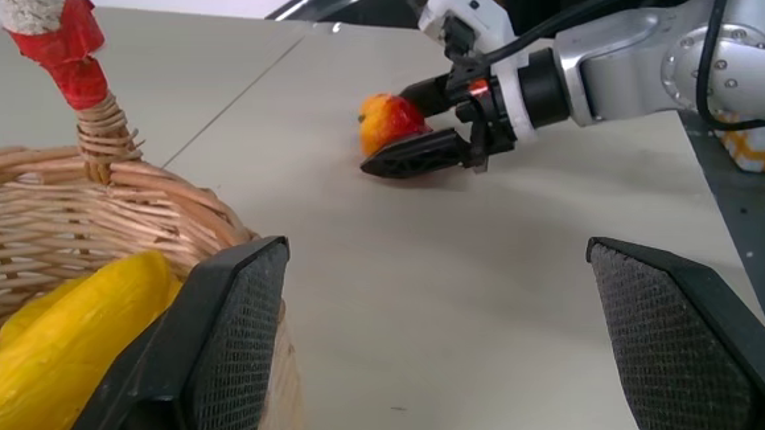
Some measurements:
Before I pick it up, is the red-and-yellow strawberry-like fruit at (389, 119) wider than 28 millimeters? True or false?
true
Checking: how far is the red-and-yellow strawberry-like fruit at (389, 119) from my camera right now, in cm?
34.5 centimeters
